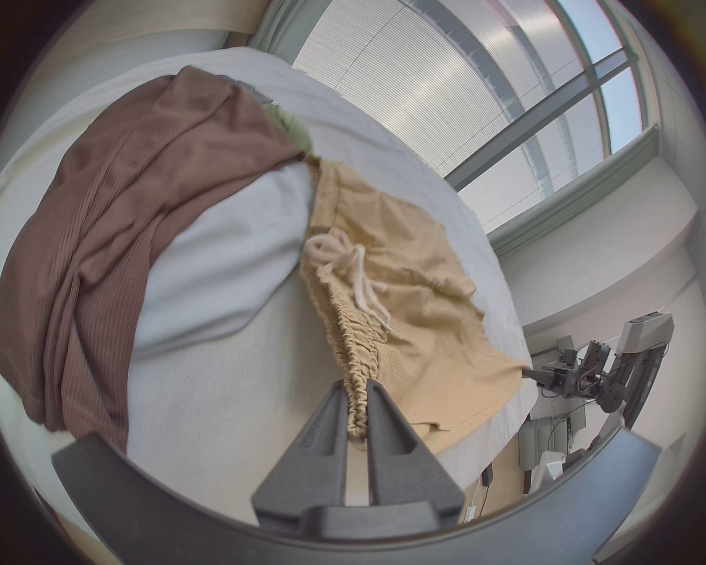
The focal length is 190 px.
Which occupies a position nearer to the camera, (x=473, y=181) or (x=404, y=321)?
(x=404, y=321)

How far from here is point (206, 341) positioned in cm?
11.8

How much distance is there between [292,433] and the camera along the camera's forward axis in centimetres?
12.3

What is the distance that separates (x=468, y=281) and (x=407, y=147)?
0.811 meters

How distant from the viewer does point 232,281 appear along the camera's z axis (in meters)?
0.132

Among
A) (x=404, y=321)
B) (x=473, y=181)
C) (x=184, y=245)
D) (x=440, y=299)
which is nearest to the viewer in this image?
(x=184, y=245)

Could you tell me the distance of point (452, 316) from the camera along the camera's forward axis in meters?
0.301

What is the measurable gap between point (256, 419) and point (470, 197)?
70.81 inches

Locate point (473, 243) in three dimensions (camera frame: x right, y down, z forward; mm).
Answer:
(545, -180, 760)

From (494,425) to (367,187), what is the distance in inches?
21.56

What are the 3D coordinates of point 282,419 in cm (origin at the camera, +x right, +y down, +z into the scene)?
(-5.5, 10.7, 12.5)

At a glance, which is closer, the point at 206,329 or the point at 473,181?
the point at 206,329

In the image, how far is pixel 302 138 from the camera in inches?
9.18

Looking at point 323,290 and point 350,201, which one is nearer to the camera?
point 323,290

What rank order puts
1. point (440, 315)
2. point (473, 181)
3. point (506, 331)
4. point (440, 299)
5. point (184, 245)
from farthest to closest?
1. point (473, 181)
2. point (506, 331)
3. point (440, 299)
4. point (440, 315)
5. point (184, 245)

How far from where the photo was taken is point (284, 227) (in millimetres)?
173

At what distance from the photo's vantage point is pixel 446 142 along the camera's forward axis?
1.055 meters

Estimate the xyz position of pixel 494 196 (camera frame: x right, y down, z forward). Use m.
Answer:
(1.207, -0.736, 1.295)

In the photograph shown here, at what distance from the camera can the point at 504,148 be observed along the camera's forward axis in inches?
36.39

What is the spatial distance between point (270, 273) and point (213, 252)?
0.053 m

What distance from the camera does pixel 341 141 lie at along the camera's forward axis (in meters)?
0.392

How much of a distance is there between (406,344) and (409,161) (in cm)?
74.7

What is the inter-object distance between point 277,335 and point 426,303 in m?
0.205
